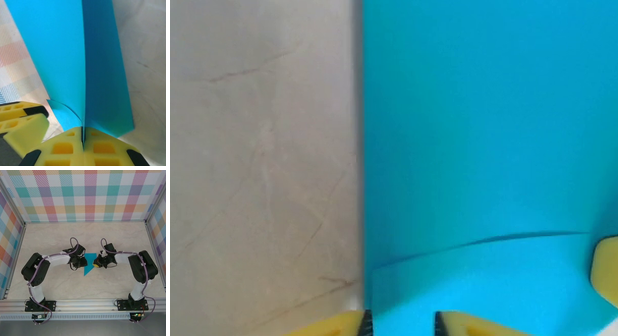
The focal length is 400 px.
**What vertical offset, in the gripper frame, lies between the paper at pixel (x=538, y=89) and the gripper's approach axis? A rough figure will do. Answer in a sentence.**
You need 2 in up.

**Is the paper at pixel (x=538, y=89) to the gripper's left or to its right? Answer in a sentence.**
For the paper at pixel (x=538, y=89), it's right.

